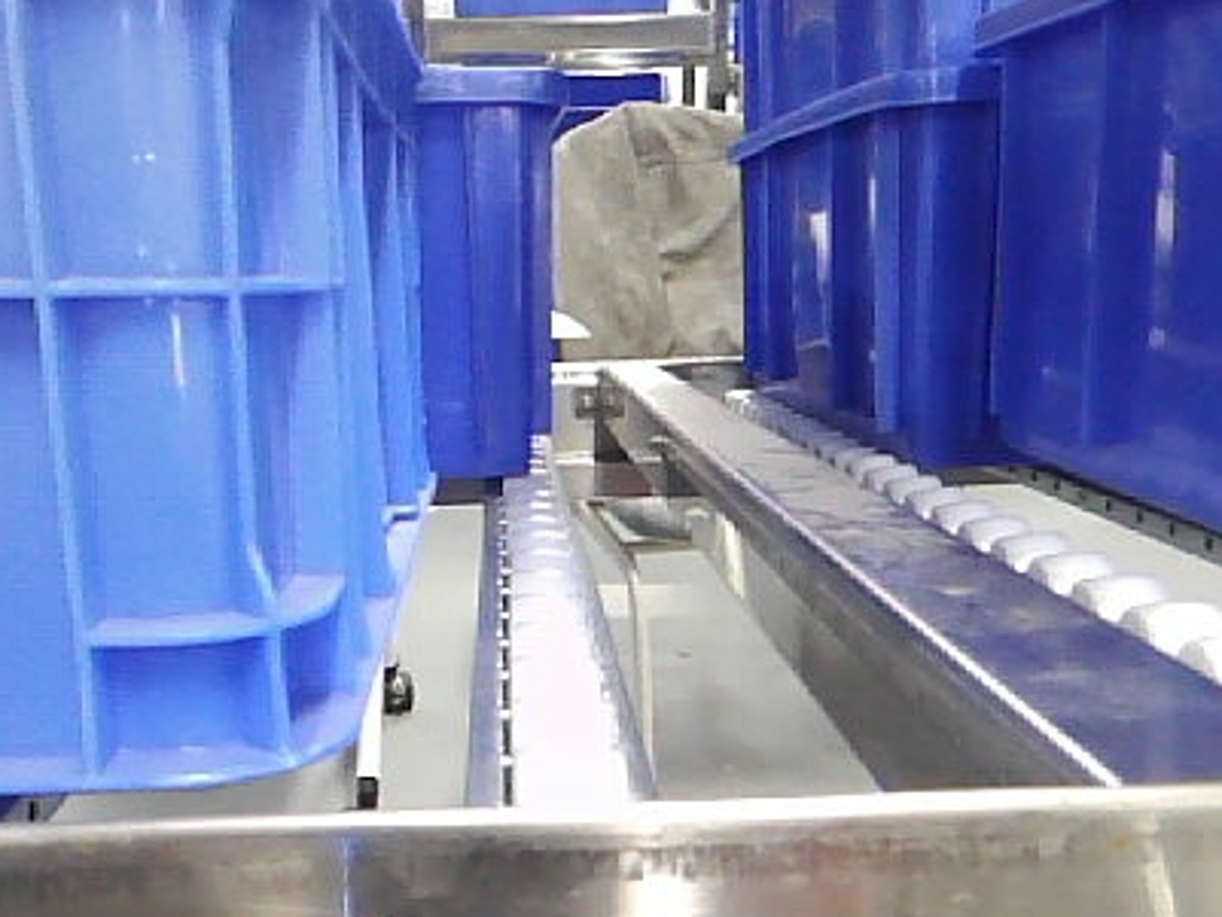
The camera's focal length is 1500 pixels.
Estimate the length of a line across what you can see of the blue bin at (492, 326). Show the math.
Real span ≈ 19.0 cm
Edge pixels: (492, 68), (492, 476)
Span in the image = 476 − 68 = 408 px
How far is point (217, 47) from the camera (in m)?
0.217
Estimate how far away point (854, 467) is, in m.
0.666
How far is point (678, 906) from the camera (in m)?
0.210
